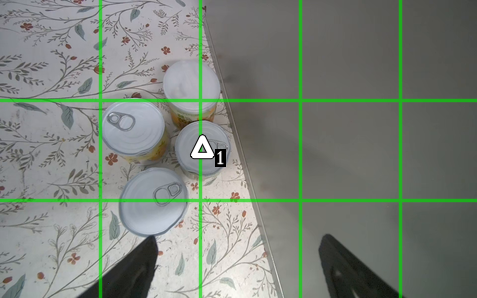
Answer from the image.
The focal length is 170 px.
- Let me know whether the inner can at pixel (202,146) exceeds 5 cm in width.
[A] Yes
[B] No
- [A]
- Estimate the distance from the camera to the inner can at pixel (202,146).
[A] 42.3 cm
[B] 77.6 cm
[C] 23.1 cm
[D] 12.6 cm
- [C]
